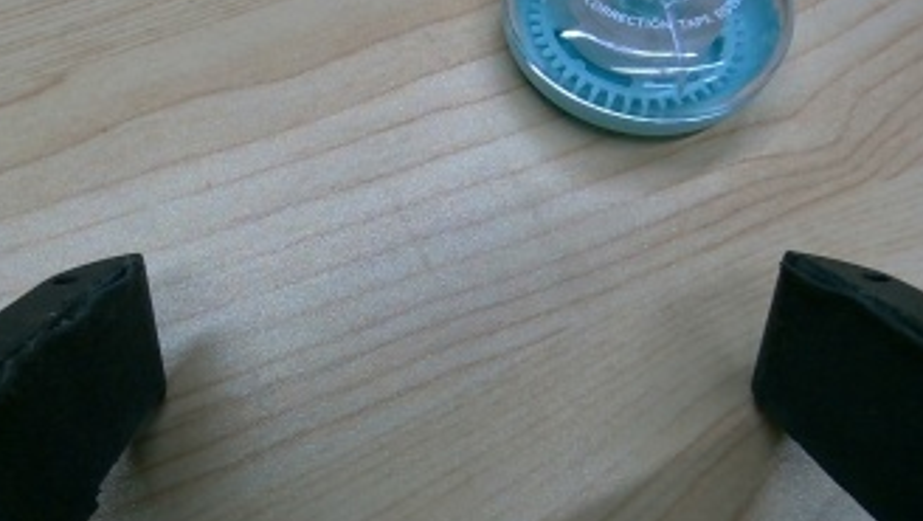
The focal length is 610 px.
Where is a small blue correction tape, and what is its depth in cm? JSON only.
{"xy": [645, 32], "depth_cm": 10.6}
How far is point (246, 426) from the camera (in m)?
0.09
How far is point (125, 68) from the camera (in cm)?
11.8
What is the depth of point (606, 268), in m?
0.10
